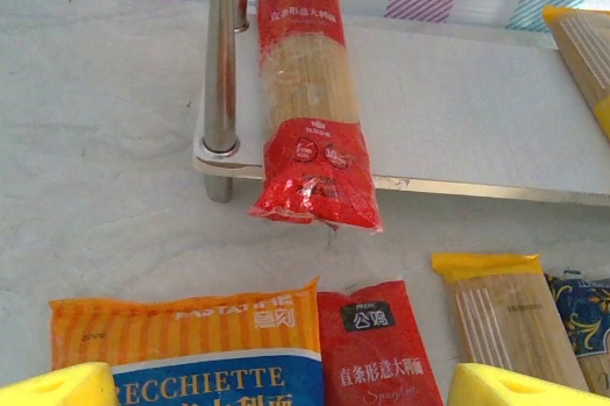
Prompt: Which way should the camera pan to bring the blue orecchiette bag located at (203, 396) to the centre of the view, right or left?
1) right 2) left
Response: 2)

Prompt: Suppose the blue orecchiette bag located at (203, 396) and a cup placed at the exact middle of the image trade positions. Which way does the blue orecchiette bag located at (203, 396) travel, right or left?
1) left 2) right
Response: 2)

